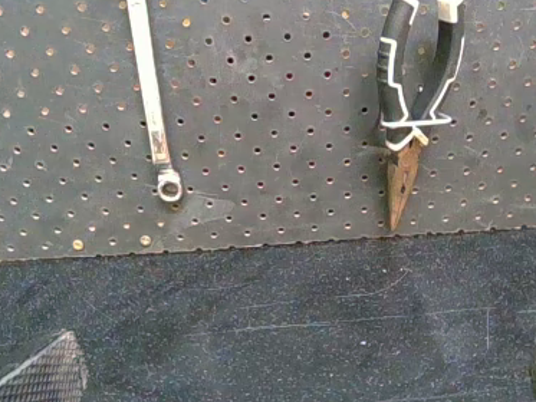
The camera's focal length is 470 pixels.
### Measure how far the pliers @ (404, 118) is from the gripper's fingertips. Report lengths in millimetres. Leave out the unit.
235

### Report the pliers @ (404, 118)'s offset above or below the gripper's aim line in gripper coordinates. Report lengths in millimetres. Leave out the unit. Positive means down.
24

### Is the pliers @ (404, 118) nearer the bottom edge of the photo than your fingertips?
no

